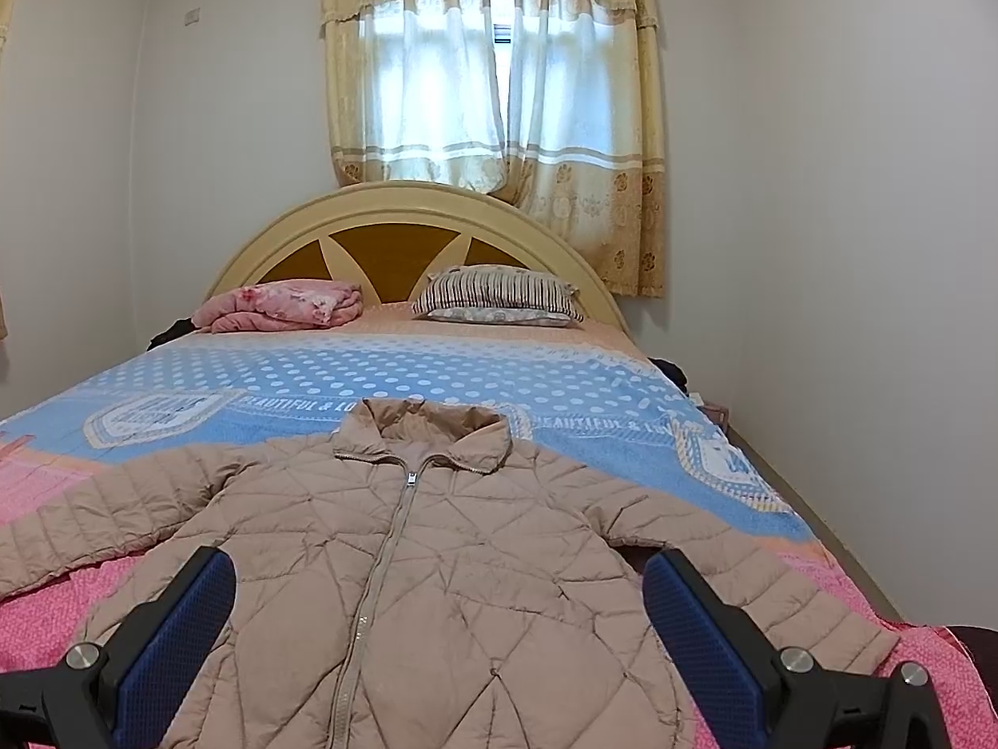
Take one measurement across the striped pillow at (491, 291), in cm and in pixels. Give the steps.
Actual size ≈ 56.2 cm
Endpoints: (422, 289), (575, 294)
Size in pixels = √((575 − 422)² + (294 − 289)²) = 153 px
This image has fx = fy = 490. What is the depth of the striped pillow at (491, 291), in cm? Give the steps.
Depth = focal length × actual size / size in pixels = 490 × 56.2 / 153 = 180.0 cm
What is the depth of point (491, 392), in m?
1.02
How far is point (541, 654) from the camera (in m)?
0.33
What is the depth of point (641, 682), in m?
0.29
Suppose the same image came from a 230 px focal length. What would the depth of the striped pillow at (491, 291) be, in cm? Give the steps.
Depth = focal length × actual size / size in pixels = 230 × 56.2 / 153 = 84.5 cm
